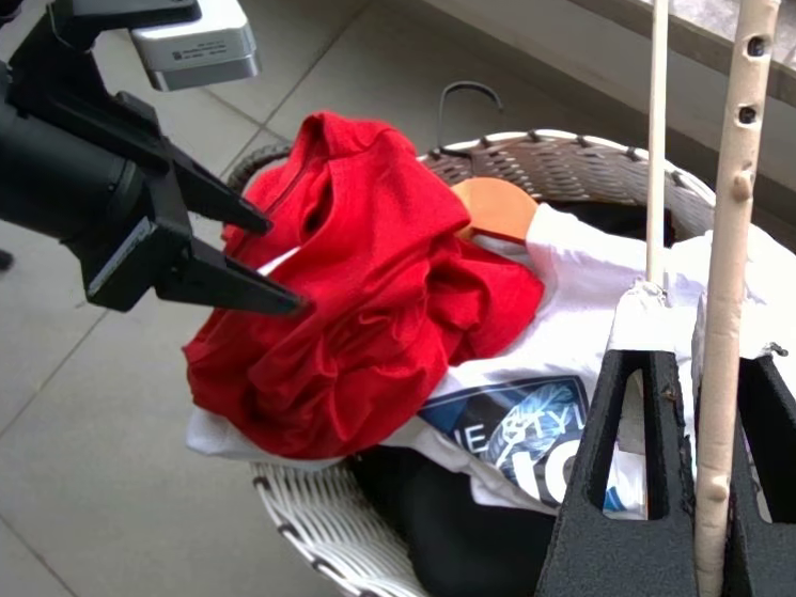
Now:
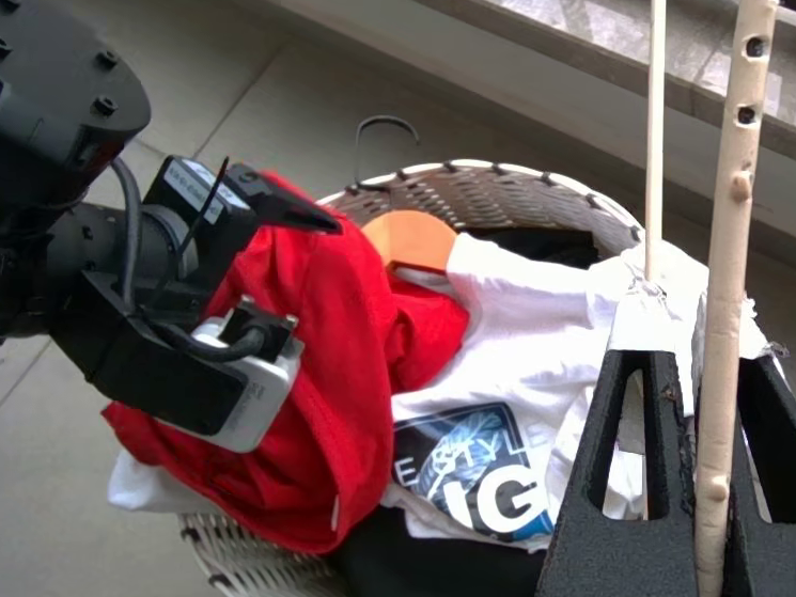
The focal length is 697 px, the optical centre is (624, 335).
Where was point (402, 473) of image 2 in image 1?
[472, 440]
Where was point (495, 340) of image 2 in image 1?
[569, 313]
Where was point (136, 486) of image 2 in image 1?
[212, 433]
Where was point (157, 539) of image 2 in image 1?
[218, 486]
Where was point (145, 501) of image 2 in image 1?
[222, 448]
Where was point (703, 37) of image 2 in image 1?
[795, 19]
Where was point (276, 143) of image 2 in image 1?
[349, 107]
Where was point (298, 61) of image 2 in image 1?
[375, 26]
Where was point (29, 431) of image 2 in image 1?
[103, 374]
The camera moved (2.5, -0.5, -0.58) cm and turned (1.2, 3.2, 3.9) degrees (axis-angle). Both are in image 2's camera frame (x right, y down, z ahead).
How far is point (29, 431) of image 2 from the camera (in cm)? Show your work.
In image 1: (103, 374)
Lens distortion: too large to triangulate
Depth ≈ 87.6 cm
